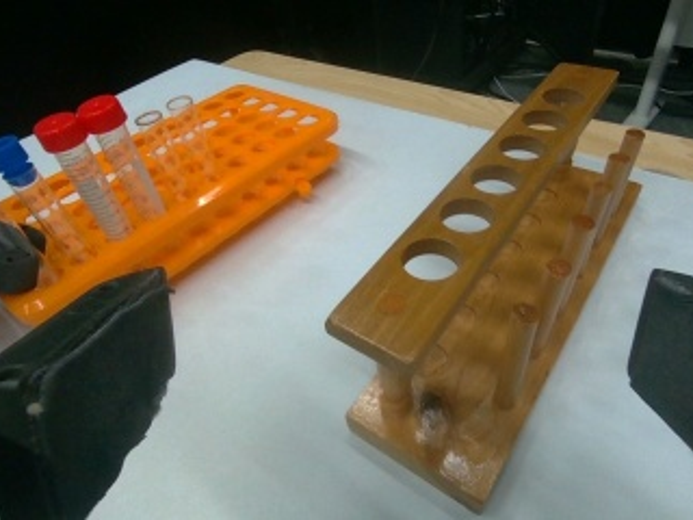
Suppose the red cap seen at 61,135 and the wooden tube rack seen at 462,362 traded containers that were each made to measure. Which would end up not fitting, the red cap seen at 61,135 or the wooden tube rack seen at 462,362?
the wooden tube rack
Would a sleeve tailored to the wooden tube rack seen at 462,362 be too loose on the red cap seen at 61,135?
yes
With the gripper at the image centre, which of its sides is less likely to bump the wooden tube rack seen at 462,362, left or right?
left
